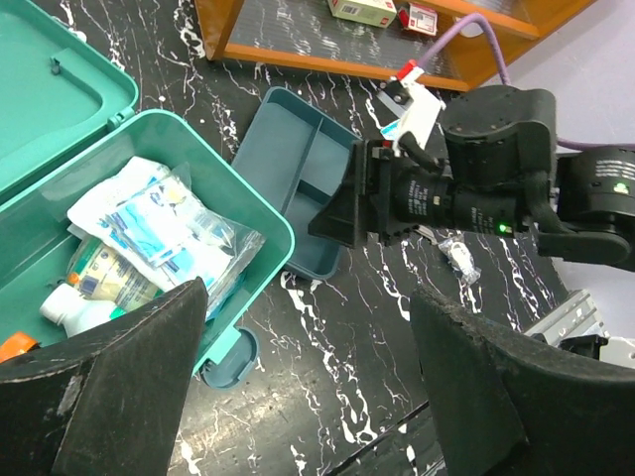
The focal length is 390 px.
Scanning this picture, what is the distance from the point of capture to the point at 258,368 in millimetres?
399

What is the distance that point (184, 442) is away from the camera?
347 mm

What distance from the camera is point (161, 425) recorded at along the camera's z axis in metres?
0.11

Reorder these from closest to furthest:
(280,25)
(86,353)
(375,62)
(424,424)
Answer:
1. (86,353)
2. (424,424)
3. (280,25)
4. (375,62)

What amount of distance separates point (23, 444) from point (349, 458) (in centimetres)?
42.4

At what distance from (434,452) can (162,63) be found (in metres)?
0.57

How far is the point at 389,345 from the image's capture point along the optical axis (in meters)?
0.49

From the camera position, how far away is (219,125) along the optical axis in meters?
0.46

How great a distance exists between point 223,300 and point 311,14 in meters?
0.47

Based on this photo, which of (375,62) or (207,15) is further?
(375,62)

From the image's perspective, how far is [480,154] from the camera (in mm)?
263

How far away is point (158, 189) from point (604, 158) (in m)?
0.33

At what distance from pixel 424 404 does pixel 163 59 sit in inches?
20.68

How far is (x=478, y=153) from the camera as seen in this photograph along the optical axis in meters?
0.26

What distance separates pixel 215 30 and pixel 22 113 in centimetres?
24.1

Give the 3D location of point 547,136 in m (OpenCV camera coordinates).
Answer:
(0.149, -0.065, 0.241)

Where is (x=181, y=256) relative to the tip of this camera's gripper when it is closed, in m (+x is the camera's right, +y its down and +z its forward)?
(-0.104, -0.006, 0.169)

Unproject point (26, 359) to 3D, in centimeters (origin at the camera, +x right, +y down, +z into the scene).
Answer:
(-5.5, 2.3, 7.5)

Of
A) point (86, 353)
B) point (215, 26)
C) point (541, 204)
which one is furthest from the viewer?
point (215, 26)

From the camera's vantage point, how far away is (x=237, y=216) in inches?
13.64

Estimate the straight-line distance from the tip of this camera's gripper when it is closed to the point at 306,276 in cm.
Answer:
29.4

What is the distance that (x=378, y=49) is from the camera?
25.43 inches

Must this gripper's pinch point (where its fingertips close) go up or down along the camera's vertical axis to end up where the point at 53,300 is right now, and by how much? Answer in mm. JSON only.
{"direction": "down", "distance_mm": 28}

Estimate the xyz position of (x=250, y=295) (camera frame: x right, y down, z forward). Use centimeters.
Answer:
(-4.5, 4.1, 29.2)

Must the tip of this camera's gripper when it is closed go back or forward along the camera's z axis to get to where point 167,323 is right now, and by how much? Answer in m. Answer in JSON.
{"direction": "back", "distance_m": 0.038}

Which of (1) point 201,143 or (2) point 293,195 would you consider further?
(2) point 293,195

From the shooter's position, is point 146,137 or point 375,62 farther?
point 375,62
